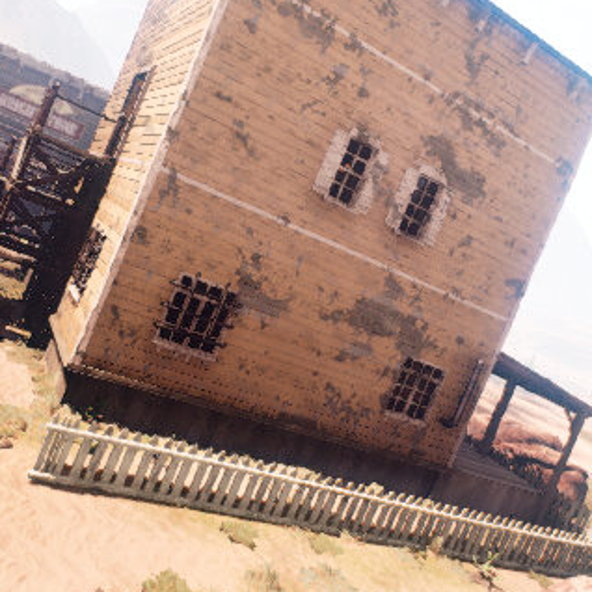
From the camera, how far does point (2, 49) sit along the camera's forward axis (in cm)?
2852

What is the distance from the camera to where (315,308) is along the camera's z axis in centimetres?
1313

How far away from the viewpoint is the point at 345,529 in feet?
37.5

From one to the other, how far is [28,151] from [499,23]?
1093 centimetres

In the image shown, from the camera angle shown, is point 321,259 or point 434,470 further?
point 434,470

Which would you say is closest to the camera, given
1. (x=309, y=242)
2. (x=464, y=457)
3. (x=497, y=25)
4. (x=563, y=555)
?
(x=309, y=242)

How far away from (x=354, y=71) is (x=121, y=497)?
912 centimetres

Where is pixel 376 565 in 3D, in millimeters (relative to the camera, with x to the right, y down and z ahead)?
(1318, 4573, 11053)

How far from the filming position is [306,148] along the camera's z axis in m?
12.1

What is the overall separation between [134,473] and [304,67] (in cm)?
820

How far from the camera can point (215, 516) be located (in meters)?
9.96

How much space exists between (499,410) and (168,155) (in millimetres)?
13911

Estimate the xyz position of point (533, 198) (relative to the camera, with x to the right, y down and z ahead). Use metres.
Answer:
(5.72, -2.49, 15.31)

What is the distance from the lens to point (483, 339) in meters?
15.7

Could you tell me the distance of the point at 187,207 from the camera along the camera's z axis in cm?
1119

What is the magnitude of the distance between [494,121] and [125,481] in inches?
436

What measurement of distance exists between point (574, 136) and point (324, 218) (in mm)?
7198

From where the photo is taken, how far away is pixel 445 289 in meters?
14.7

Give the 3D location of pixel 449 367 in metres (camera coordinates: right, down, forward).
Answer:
(3.65, 1.65, 15.38)

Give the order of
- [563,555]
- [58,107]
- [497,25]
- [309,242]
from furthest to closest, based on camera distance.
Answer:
1. [58,107]
2. [563,555]
3. [497,25]
4. [309,242]

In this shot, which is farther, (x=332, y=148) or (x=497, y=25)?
(x=497, y=25)

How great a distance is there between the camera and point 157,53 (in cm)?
1369

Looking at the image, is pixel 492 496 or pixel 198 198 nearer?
pixel 198 198
